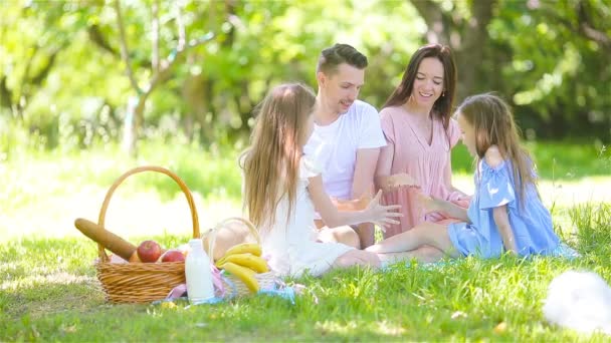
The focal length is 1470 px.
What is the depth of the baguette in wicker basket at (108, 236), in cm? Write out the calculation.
Edges: (75, 219), (133, 254)
Real size ≈ 31.8 cm
Size in pixels = √((133 - 75)² + (254 - 219)²) = 68 px
Depth = focal length · real size / size in pixels = 1470 · 31.8 / 68 = 687.4 cm
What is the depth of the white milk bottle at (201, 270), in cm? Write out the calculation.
Edges: (194, 238), (201, 302)
Real size ≈ 28.8 cm
Size in pixels = √((201 - 194)² + (302 - 238)²) = 64 px
Depth = focal length · real size / size in pixels = 1470 · 28.8 / 64 = 661.5 cm
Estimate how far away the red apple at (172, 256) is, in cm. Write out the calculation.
Edges: (160, 256), (185, 255)
Real size ≈ 11.5 cm
Size in pixels = √((185 - 160)² + (256 - 255)²) = 25 px
Depth = focal length · real size / size in pixels = 1470 · 11.5 / 25 = 676.2 cm
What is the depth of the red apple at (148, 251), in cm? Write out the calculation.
Edges: (136, 251), (162, 251)
Real size ≈ 12.4 cm
Size in pixels = 162 - 136 = 26 px
Depth = focal length · real size / size in pixels = 1470 · 12.4 / 26 = 701.1 cm
